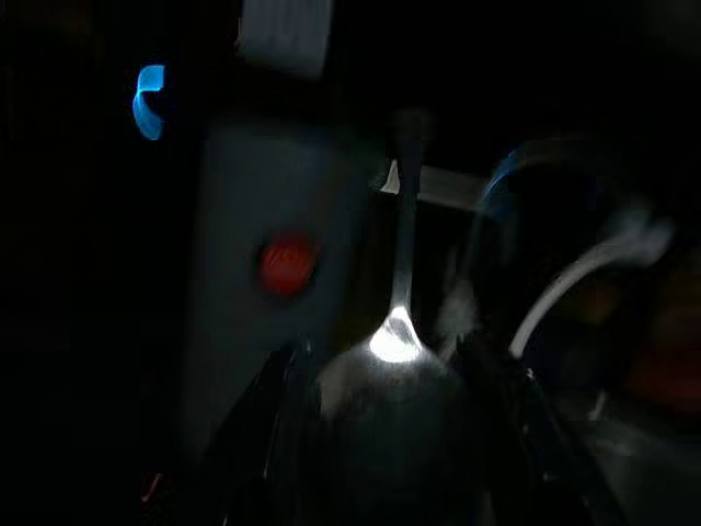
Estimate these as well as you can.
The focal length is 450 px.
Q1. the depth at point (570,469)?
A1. Its depth is about 2.6in.

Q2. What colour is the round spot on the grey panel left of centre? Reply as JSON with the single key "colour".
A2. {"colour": "red"}

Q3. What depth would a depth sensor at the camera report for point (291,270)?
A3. Somewhere near 11.4in.

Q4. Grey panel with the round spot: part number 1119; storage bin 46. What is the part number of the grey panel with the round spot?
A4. The grey panel's part number is 1119.

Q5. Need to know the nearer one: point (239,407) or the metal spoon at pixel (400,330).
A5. That's point (239,407).

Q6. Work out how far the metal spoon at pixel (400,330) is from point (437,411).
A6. Looks like 0.9in.

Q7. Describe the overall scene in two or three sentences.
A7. The scene is very dark and blurry, with most of the background lost in black. A shiny utensil catches a bright highlight near the middle, beside a dim grey panel with a round coloured spot. A small blue glow shows at the upper left, and pale curved shapes are faintly visible on the right.

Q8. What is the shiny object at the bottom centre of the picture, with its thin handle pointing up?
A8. A metal spoon

